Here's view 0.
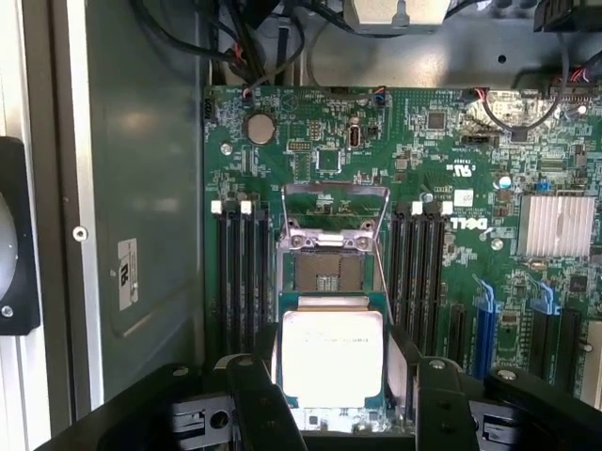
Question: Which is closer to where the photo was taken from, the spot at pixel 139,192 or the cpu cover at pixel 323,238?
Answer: spot at pixel 139,192

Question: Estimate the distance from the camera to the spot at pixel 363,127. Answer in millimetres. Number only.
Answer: 256

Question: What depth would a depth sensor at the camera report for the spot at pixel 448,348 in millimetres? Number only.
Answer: 272

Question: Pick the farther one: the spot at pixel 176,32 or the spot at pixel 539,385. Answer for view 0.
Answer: spot at pixel 176,32

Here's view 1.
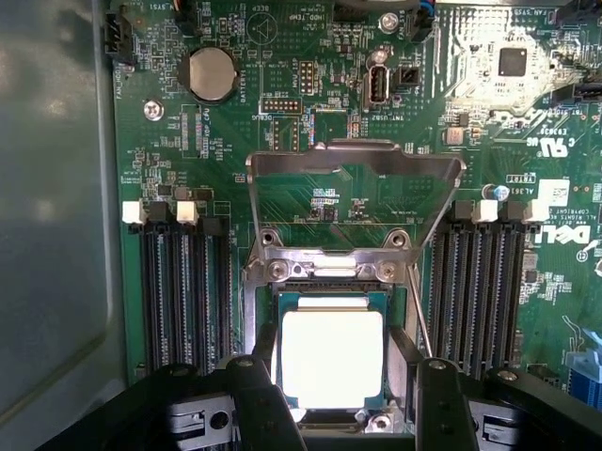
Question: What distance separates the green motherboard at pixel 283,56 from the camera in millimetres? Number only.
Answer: 148

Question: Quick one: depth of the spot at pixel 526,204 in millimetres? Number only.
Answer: 142

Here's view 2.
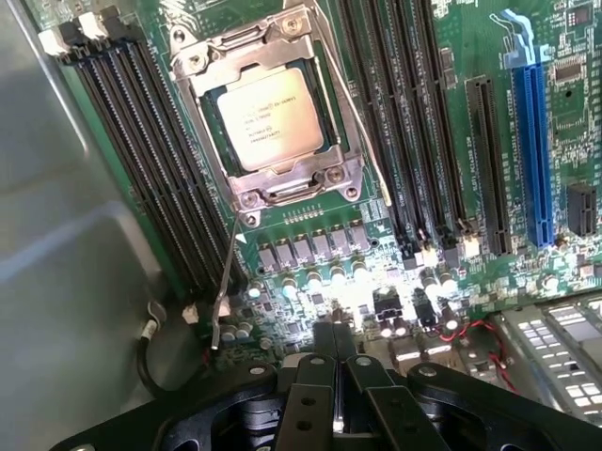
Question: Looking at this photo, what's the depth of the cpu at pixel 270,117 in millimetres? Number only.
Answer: 171

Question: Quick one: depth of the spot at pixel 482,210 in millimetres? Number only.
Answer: 190

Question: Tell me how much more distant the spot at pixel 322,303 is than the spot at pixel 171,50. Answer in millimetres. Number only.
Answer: 52

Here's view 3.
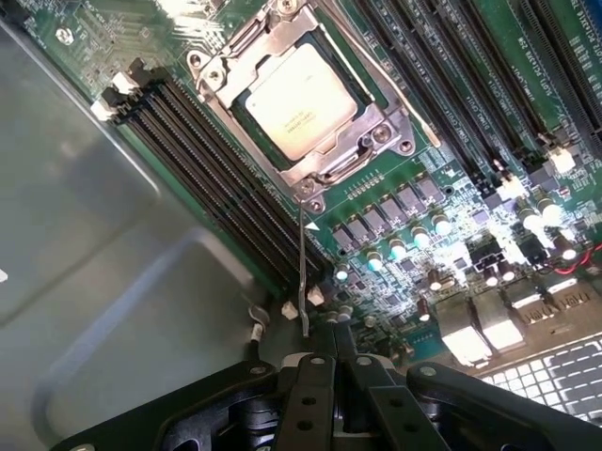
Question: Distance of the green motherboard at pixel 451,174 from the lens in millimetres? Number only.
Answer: 180

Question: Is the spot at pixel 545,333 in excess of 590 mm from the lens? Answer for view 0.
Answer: no

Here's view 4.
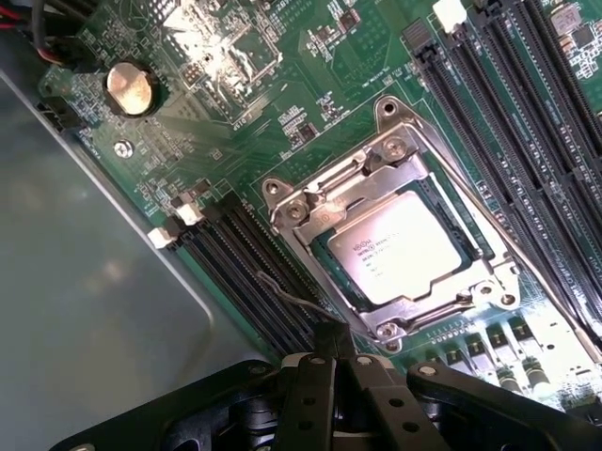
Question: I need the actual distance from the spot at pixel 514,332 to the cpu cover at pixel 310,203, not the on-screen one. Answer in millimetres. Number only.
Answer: 105

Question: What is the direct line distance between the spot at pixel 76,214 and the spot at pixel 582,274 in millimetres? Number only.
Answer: 202

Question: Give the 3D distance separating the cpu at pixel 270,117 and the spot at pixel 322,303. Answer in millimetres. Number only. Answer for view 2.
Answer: 112

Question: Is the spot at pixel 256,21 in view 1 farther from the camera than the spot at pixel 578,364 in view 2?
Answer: no

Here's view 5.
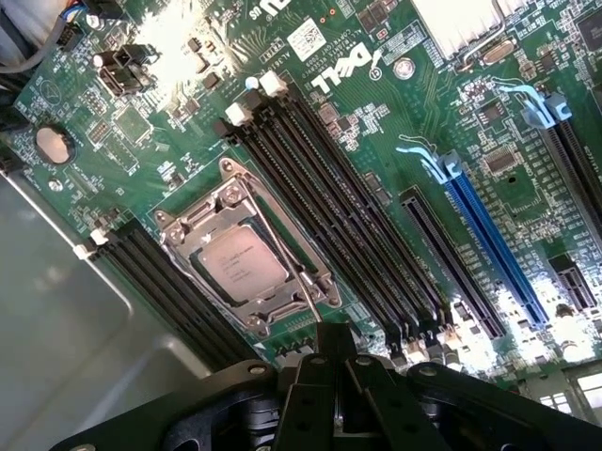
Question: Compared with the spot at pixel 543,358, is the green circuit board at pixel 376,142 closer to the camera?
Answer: yes

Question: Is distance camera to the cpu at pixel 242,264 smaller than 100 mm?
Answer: no

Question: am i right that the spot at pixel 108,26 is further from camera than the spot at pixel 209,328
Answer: no

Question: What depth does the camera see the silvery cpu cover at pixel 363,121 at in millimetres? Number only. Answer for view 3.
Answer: 168

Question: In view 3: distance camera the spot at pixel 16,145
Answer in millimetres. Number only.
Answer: 155

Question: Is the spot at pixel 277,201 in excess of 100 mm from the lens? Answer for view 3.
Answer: yes

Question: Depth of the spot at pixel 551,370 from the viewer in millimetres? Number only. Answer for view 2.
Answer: 174

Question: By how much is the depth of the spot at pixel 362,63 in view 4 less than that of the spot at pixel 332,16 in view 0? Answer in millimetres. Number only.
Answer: 76

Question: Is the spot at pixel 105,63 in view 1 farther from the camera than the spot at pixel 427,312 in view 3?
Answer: no

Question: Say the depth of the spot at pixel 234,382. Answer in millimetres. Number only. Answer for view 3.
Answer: 96

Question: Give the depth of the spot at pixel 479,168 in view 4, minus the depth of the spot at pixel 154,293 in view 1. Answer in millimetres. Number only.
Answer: -21

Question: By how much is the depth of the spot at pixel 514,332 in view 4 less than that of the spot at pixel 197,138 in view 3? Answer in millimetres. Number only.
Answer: 34

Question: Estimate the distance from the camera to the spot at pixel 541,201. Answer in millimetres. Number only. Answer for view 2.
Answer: 177

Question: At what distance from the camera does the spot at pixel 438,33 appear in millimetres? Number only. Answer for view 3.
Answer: 151

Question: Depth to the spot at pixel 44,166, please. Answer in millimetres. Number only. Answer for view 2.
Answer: 157

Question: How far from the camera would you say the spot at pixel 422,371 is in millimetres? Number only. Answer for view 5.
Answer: 102

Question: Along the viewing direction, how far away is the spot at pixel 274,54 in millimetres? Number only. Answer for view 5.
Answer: 157

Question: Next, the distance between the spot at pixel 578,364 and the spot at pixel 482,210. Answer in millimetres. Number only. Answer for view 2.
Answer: 83

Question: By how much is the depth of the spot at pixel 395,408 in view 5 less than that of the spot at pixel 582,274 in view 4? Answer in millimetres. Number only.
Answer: 60

